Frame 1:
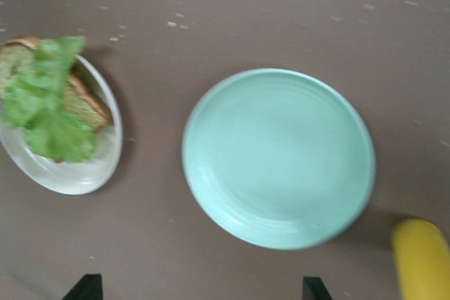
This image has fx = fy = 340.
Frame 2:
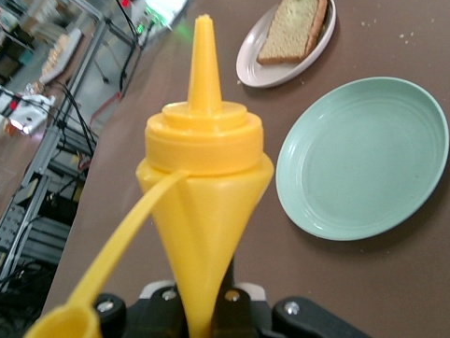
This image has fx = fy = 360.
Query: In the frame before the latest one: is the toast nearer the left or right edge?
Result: left
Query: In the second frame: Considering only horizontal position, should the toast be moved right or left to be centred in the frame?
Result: left
